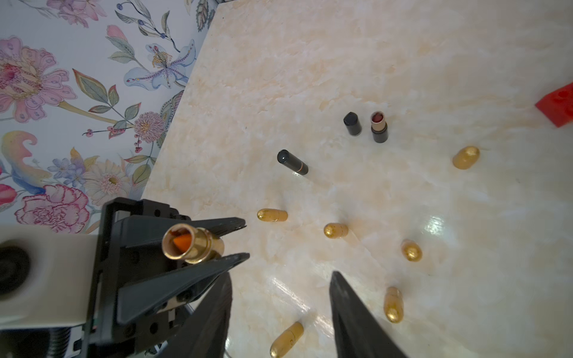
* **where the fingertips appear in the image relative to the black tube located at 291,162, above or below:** below
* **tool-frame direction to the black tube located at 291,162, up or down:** down
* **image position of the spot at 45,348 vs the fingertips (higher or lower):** lower
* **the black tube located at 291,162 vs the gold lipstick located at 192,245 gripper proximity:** the gold lipstick
